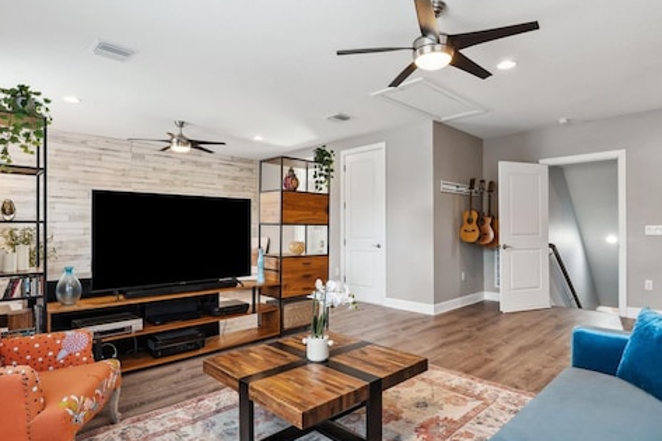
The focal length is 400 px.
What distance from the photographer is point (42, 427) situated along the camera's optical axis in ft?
5.68

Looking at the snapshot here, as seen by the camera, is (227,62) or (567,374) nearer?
(567,374)

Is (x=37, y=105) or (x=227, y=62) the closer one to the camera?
(x=37, y=105)

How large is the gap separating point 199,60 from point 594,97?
388cm

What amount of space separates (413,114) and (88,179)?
15.7 feet

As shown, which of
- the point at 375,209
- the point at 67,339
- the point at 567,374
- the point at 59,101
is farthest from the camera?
the point at 375,209

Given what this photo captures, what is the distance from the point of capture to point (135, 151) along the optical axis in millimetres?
6547

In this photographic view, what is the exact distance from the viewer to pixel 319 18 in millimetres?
2668

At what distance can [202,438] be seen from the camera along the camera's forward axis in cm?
214

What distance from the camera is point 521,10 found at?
8.21 ft

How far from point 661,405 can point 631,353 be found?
256 mm

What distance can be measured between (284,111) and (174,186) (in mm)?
3165

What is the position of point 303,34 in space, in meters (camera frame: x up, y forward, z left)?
(1.31, 2.88, 0.19)

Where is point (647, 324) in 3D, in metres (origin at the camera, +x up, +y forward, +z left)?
(-0.47, 1.75, -1.44)

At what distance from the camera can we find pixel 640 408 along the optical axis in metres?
1.49

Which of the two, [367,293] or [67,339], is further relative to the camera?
[367,293]

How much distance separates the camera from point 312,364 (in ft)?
7.02

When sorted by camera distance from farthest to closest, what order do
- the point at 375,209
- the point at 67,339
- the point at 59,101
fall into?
the point at 375,209 > the point at 59,101 > the point at 67,339

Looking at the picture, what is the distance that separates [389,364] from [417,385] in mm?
794

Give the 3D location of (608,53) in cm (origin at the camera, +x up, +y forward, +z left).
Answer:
(130, 308, -218)

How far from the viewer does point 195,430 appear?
2.23 metres

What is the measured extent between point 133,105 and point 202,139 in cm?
172

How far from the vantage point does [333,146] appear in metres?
6.38
